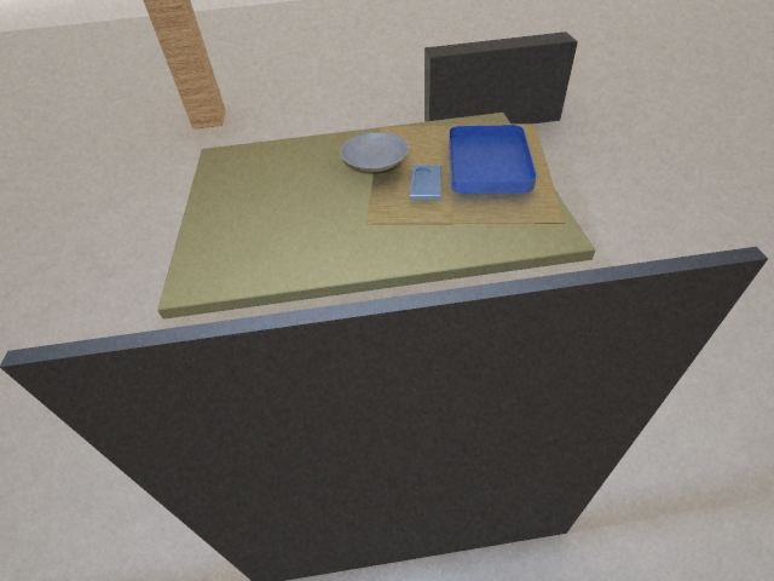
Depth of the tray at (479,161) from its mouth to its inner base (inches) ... 1.0
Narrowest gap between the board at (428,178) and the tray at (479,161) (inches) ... 0.8
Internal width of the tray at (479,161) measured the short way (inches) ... 6.7
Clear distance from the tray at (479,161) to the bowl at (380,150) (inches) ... 3.6
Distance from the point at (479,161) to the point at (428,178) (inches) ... 5.2
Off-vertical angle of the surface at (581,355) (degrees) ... 0
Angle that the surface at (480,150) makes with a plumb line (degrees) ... 90
